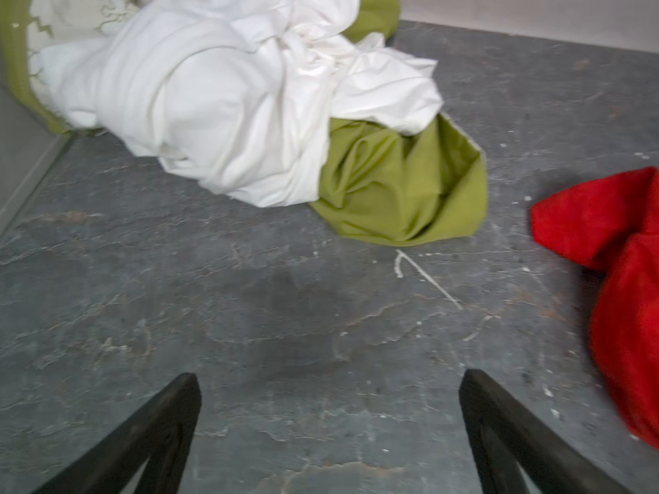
how far till the fingertips are even with the red cloth at pixel [635, 225]
Give it in m. Leave out the unit. Answer: 0.140
how far till the fingertips are even with the white cloth at pixel [218, 83]
Give it in m. Leave out the unit. Answer: 0.139
how far till the fingertips are even with the green cloth at pixel [402, 189]
Give it in m. Leave out the unit. Answer: 0.151
On which side, left or right, of the fingers is the red cloth at pixel [635, 225]? Answer: right
